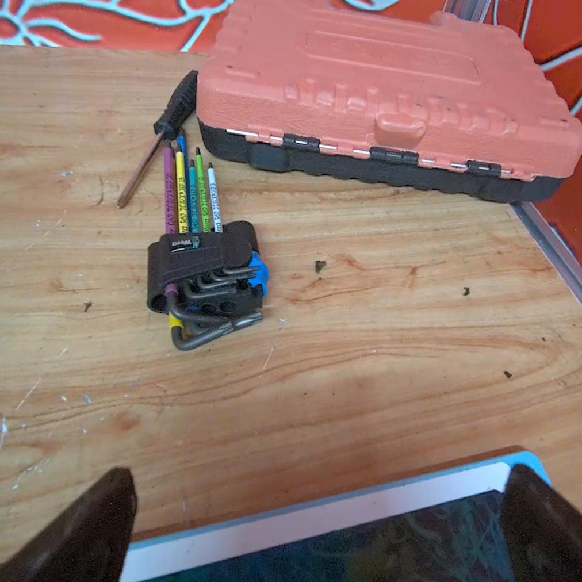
Seen from the wrist camera, the orange tool case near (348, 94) is offset from the fingertips by 14 millimetres to the right.
The lateral offset of the screwdriver from the gripper fingertips is 109 millimetres to the left.
Viewed through the wrist-mounted camera, the screwdriver is displaced vertically from the gripper's boresight by 65 millimetres up.
